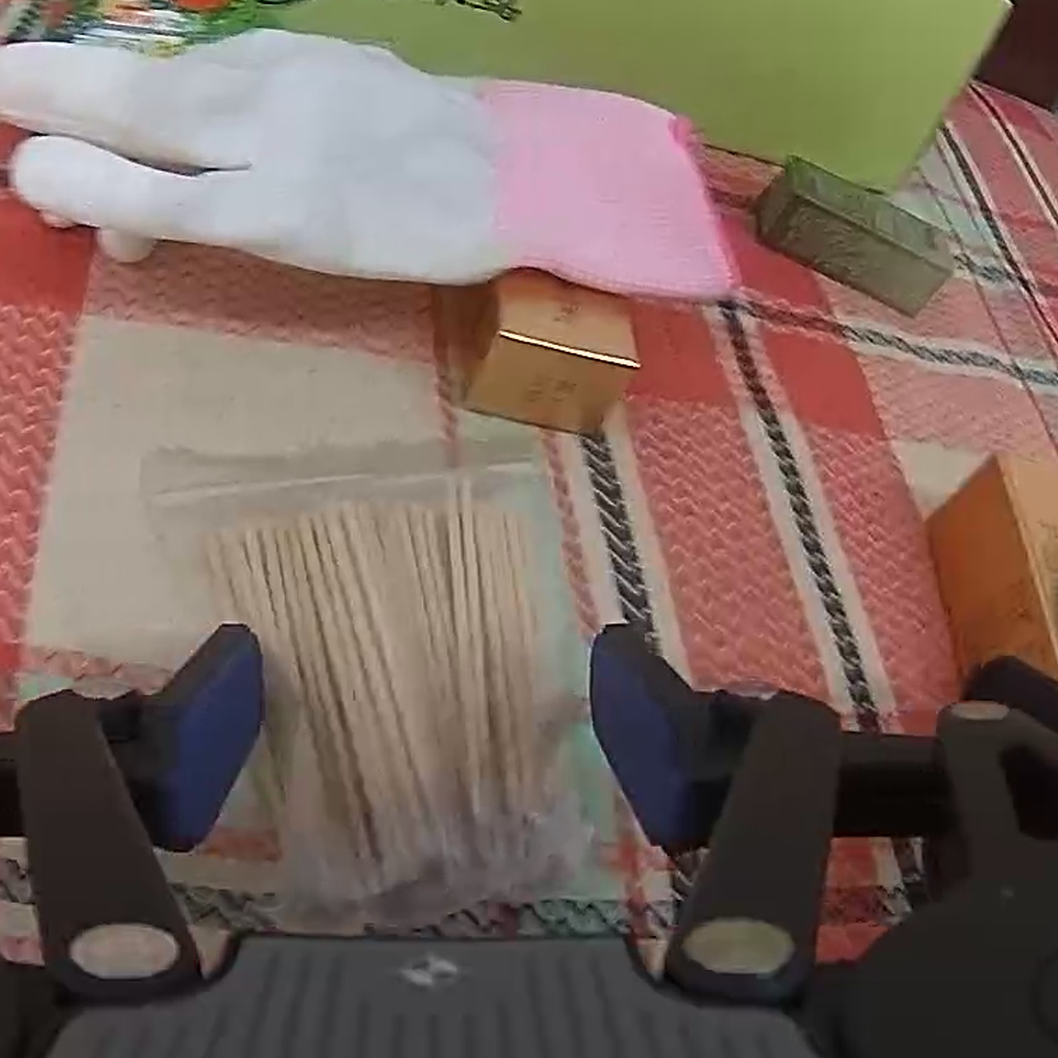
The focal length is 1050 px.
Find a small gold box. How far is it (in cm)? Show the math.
Position in the image: (548, 352)
Edge pixels: (525, 422), (558, 279)
Span in pixels = sqrt((558 - 525)**2 + (422 - 279)**2) = 147 px
Physical span ~ 3.1 cm
Distance = focal length * physical span / span in pixels = 1050 * 3.1 / 147 = 22.1 cm
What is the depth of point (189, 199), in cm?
18.5
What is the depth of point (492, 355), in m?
0.212
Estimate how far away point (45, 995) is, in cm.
5.6
